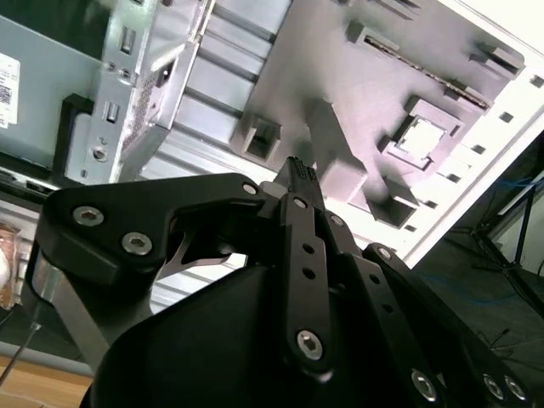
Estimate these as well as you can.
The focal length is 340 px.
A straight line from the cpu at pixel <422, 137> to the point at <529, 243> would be 1394 mm long.
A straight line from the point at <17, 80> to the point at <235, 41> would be 188 mm long.
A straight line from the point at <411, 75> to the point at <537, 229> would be 1394 mm long.
